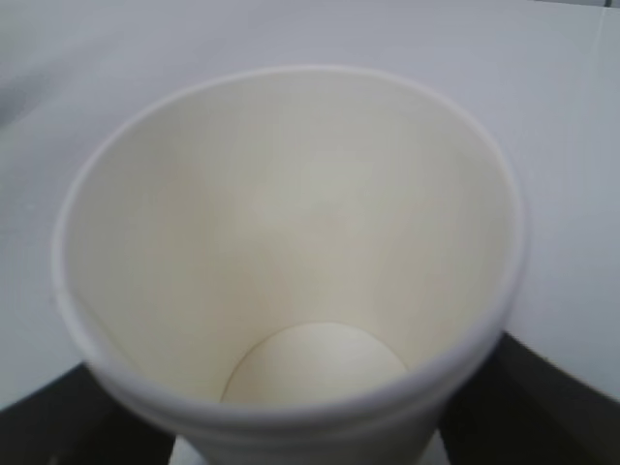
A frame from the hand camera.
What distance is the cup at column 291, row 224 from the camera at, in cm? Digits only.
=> 12.8
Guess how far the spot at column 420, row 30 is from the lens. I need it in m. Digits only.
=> 0.319
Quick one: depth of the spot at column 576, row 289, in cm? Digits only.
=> 15.8
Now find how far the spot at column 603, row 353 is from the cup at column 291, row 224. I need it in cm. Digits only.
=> 9.9
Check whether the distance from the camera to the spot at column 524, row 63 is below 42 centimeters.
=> yes
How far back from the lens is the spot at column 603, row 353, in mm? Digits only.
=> 140
